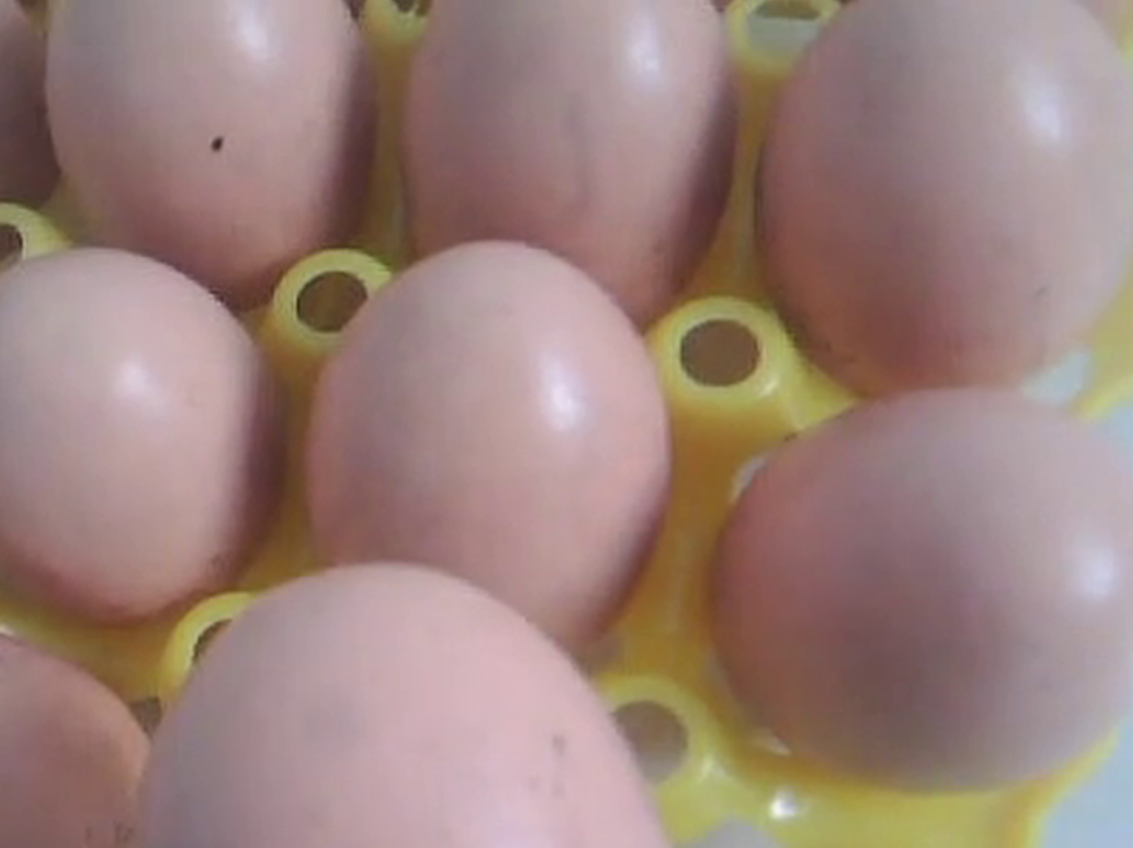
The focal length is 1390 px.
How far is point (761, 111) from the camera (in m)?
0.17
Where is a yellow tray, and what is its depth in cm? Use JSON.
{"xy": [738, 385], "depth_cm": 16.1}
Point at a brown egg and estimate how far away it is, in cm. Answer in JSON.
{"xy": [945, 580], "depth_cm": 13.0}
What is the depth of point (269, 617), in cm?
10.2
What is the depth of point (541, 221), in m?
0.16
